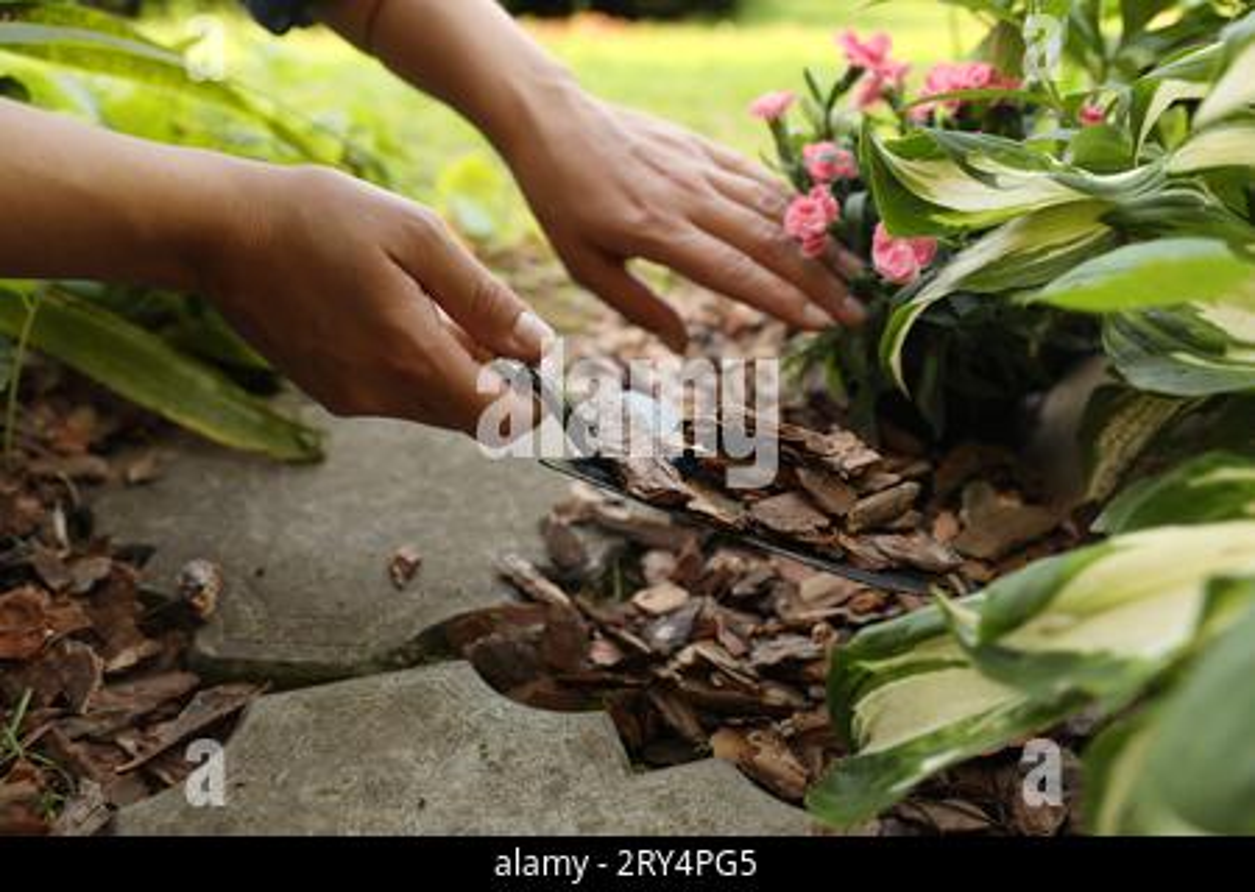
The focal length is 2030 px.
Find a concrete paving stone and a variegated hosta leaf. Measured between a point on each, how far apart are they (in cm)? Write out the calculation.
Concrete paving stone: at (453, 770), depth ~ 96.5 cm
Variegated hosta leaf: at (1005, 266), depth ~ 99.3 cm
Difference across the image ~ 36.1 cm
Depth difference = 99.3 - 96.5 = 2.8 cm
Distance = sqrt(difference across the image**2 + depth difference**2) = sqrt(36.1**2 + 2.8**2) = 36.2 cm
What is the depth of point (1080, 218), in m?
0.99
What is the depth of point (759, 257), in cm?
125.7
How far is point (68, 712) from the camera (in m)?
1.08
